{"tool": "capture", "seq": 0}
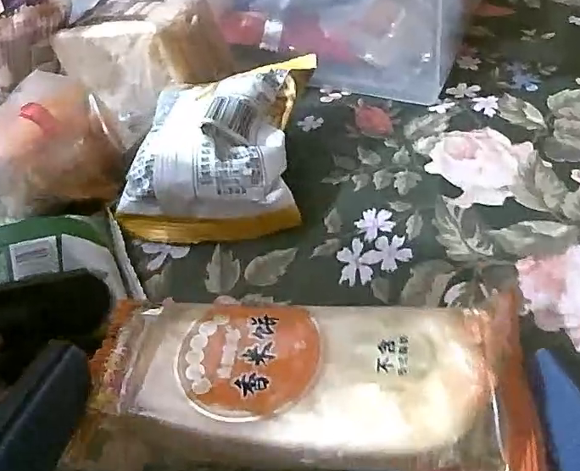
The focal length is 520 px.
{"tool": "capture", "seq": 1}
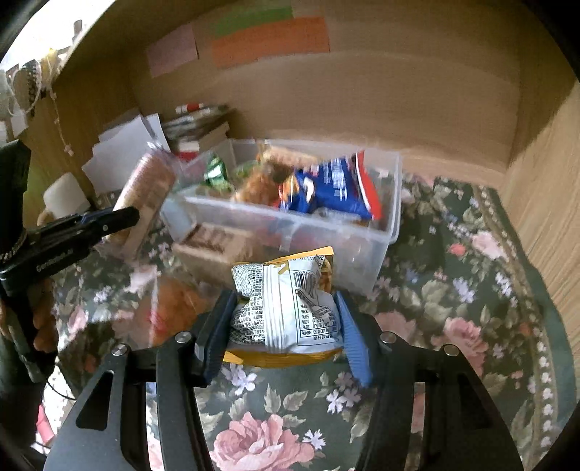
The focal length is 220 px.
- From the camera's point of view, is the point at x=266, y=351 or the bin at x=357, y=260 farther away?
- the bin at x=357, y=260
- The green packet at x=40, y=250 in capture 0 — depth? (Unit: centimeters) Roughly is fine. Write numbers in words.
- fourteen centimetres
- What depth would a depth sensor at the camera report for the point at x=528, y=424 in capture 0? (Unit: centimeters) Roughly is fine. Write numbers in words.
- nine centimetres
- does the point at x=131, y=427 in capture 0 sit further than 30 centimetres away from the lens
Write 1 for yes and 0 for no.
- 0
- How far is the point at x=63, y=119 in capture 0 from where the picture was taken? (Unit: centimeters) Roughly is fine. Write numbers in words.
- eighteen centimetres
